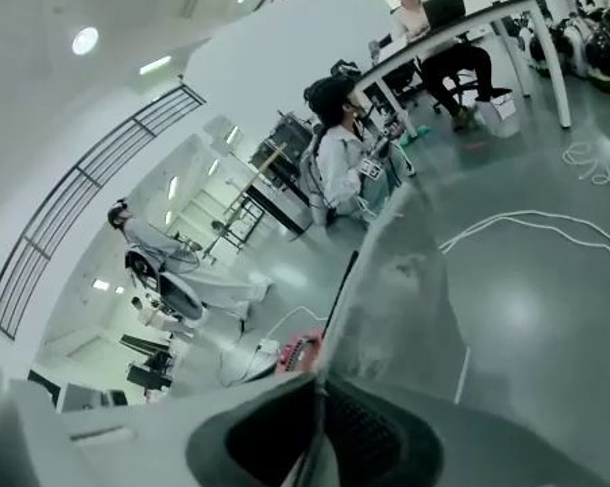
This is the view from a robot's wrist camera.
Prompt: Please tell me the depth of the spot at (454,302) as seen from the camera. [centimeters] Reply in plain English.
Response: From the viewpoint of this photo, the spot at (454,302) is 64.1 cm away.

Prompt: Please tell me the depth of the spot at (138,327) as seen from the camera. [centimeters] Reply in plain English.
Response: From the viewpoint of this photo, the spot at (138,327) is 411.2 cm away.

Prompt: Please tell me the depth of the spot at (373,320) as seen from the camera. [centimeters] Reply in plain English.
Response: From the viewpoint of this photo, the spot at (373,320) is 12.0 cm away.

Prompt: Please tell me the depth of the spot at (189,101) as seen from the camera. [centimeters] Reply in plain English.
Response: From the viewpoint of this photo, the spot at (189,101) is 412.1 cm away.

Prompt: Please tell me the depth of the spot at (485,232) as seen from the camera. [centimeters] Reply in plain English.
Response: From the viewpoint of this photo, the spot at (485,232) is 70.2 cm away.

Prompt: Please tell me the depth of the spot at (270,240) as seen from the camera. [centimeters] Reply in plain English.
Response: From the viewpoint of this photo, the spot at (270,240) is 295.4 cm away.

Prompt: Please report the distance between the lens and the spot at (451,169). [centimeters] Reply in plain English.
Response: The range from the camera to the spot at (451,169) is 110.7 cm.

